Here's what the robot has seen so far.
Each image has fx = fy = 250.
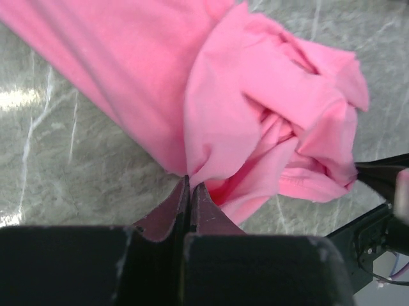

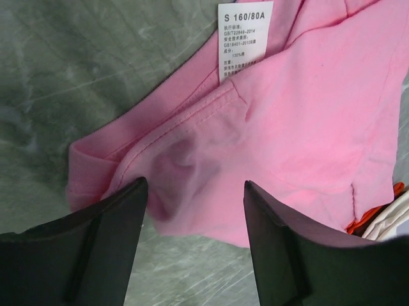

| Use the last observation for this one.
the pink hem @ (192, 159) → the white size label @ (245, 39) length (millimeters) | 70 |
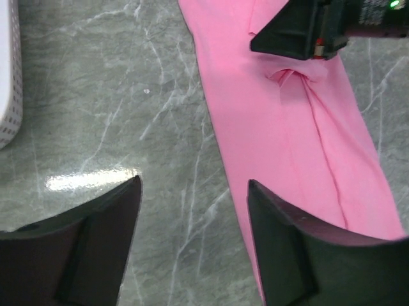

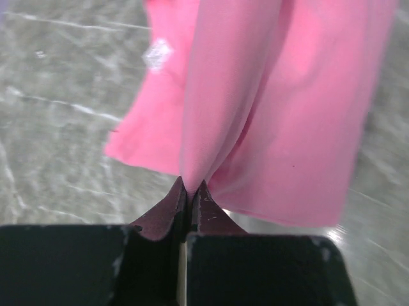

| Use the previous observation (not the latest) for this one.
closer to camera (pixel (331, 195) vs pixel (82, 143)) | pixel (82, 143) |
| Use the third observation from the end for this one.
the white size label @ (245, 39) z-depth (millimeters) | 126 |
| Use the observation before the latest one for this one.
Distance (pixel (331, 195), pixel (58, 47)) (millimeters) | 428 |
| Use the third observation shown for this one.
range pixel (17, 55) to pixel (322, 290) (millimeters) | 332 |
